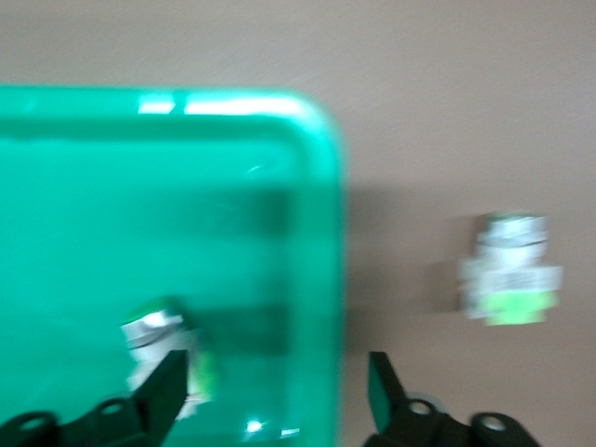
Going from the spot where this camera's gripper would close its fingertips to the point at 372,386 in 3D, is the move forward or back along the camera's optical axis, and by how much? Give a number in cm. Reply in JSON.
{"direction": "back", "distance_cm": 2.2}

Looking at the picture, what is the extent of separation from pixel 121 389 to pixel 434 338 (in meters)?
0.21

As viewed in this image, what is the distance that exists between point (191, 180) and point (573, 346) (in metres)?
0.28

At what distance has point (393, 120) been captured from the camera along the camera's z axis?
0.682 ft

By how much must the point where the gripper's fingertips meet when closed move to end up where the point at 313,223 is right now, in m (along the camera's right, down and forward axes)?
(0.017, -0.064, 0.025)

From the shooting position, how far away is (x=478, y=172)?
21.8cm

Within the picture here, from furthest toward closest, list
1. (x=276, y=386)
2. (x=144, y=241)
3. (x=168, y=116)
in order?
(x=276, y=386)
(x=144, y=241)
(x=168, y=116)

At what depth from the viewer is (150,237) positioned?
212 mm

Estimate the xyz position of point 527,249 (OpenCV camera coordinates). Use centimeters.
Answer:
(13.1, 1.2, 20.7)

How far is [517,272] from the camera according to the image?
206 millimetres

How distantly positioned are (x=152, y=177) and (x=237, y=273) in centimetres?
7.5

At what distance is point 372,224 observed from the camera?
22.0 cm

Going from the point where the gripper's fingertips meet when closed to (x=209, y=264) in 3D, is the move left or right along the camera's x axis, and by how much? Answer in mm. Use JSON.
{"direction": "left", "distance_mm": 45}

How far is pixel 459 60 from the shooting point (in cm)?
20.3

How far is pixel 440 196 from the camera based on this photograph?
0.719 feet

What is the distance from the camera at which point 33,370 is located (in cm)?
22.4

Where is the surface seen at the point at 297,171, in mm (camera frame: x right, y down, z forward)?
(-2, -31, 201)

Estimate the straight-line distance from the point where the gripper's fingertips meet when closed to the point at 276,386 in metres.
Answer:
0.08

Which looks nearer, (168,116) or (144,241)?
(168,116)

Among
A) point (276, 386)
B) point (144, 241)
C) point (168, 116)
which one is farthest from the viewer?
point (276, 386)

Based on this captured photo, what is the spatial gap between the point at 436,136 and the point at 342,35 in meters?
0.08

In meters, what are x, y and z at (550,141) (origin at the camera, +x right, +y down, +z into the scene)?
(0.151, -0.052, 0.216)

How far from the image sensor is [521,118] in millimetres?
212

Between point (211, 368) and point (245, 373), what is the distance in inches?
0.87

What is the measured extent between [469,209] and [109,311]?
230 mm

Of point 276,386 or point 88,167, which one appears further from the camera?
point 276,386

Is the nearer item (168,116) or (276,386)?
(168,116)
